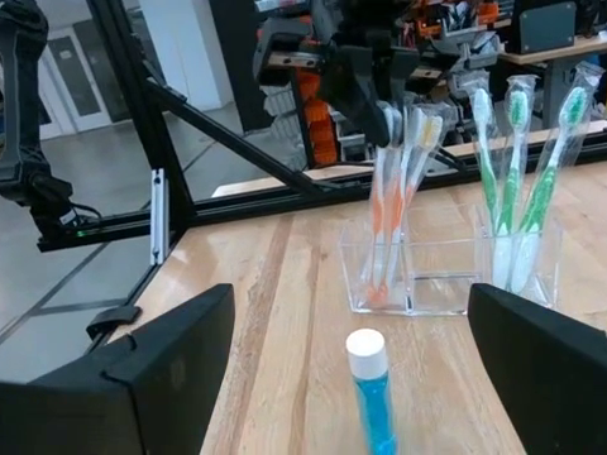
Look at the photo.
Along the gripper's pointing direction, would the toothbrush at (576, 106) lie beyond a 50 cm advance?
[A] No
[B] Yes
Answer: [A] No
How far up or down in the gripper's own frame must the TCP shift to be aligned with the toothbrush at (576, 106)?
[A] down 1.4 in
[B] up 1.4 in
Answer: [B] up 1.4 in
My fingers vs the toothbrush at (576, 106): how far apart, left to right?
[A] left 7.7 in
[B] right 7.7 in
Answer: [B] right 7.7 in
